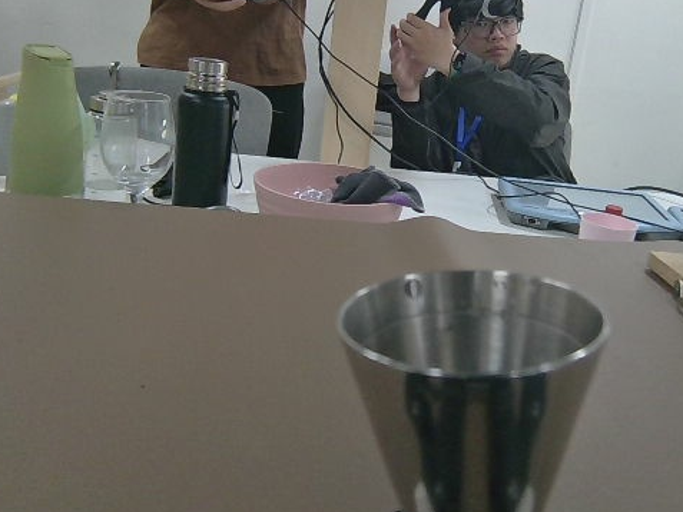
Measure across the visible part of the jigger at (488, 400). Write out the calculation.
Physical size ≈ 3.7 cm
Edges: (362, 400), (582, 400)
Size in the image = 582 − 362 = 220 px
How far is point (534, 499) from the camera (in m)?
0.12
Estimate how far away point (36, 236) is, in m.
0.54
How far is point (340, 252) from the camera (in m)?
0.60
